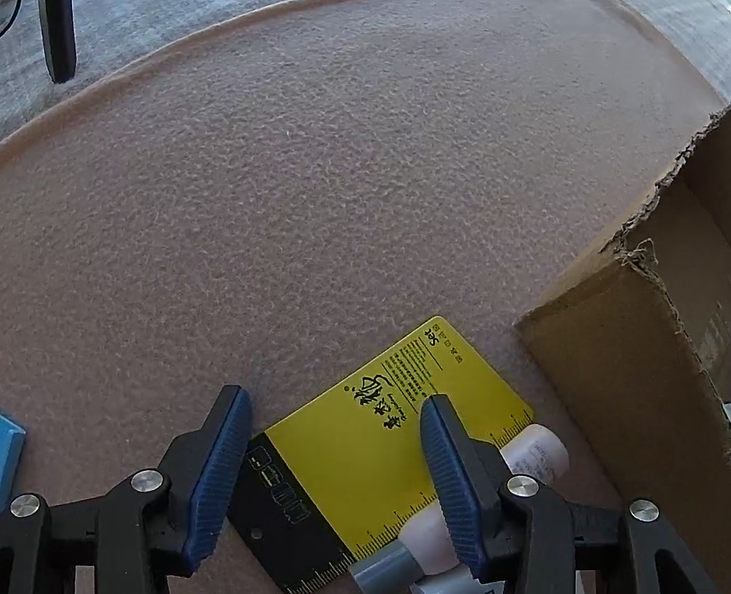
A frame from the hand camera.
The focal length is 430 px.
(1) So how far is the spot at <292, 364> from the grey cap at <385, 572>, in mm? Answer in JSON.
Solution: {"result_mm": 68}
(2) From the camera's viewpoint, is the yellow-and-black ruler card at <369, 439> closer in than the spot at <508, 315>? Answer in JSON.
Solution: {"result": true}
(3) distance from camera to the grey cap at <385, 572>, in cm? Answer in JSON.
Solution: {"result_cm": 10.0}
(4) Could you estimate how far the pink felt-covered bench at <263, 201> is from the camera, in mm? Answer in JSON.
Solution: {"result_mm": 146}
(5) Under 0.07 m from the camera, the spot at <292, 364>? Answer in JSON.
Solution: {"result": false}
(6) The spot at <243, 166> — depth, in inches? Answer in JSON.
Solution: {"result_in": 5.9}
